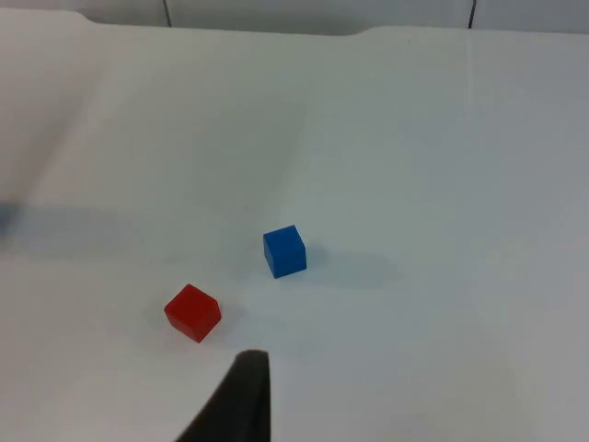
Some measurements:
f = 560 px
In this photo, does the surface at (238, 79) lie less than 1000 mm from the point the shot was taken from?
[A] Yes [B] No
[A]
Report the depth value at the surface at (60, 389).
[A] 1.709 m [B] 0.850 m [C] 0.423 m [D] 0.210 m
[C]
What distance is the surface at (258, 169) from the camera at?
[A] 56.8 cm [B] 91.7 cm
[A]
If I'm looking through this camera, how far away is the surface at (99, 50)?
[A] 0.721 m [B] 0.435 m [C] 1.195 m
[A]
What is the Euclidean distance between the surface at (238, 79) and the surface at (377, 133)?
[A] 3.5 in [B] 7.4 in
[B]
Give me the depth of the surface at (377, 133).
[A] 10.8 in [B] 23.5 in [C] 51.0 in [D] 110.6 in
[B]
